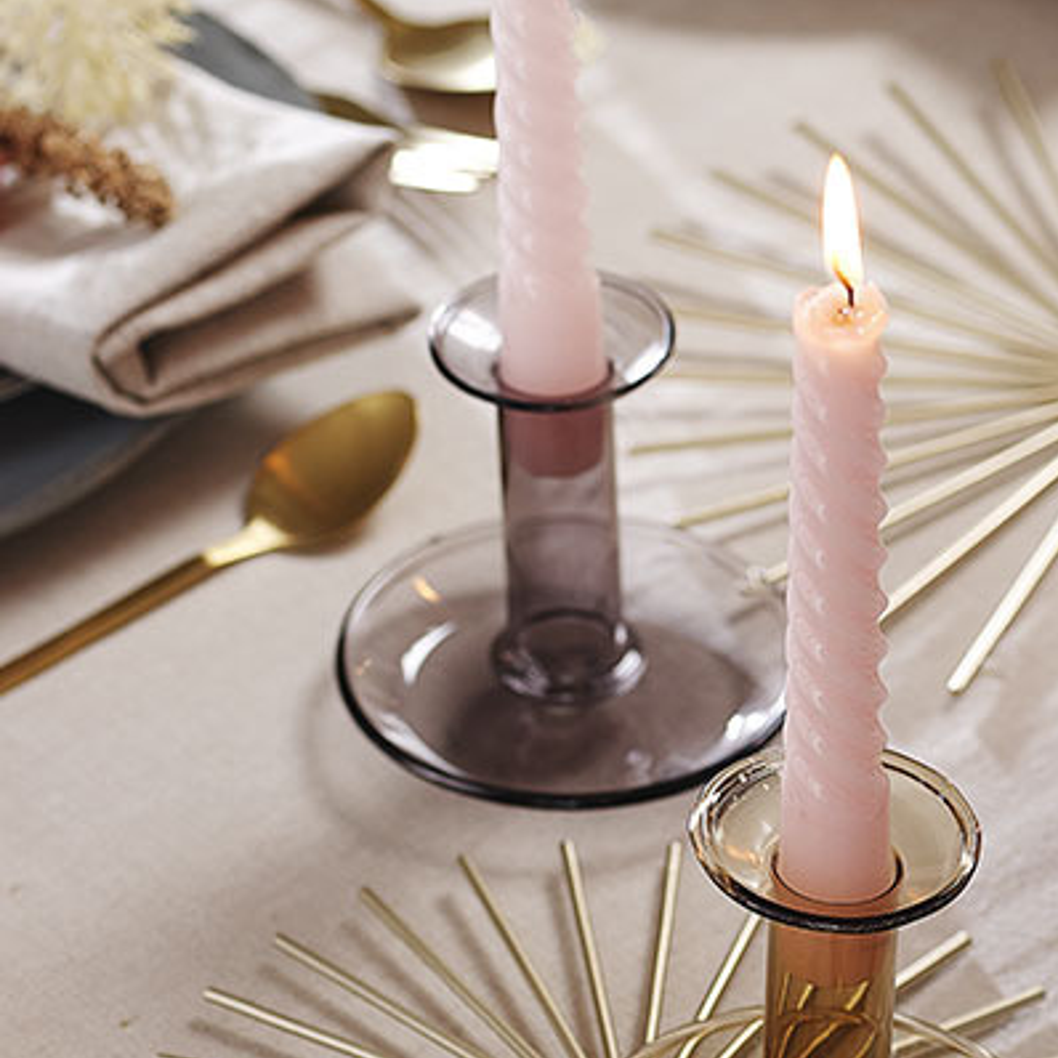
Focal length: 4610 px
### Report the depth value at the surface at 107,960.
92.5 cm

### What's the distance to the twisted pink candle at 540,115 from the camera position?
90.5 cm

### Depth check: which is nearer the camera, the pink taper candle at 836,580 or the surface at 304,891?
The pink taper candle at 836,580

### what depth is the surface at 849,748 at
80.0 cm

